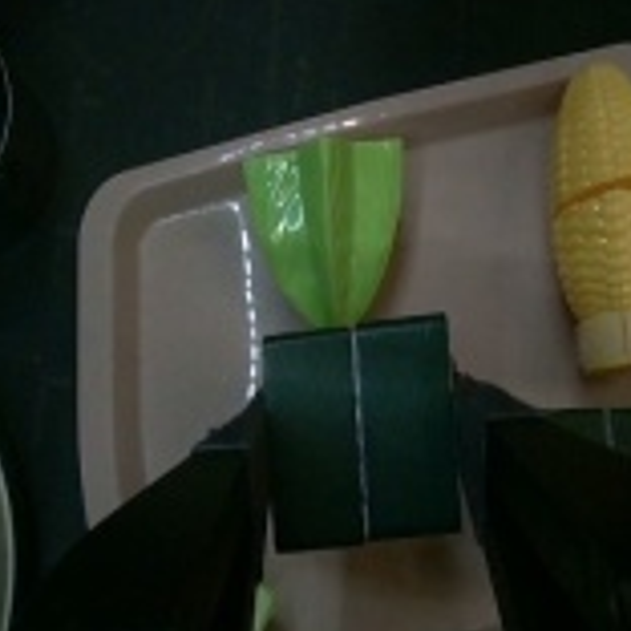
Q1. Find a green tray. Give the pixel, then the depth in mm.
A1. I don't see the green tray anywhere in the frame.

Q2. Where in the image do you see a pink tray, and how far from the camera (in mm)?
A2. column 155, row 240, 249 mm

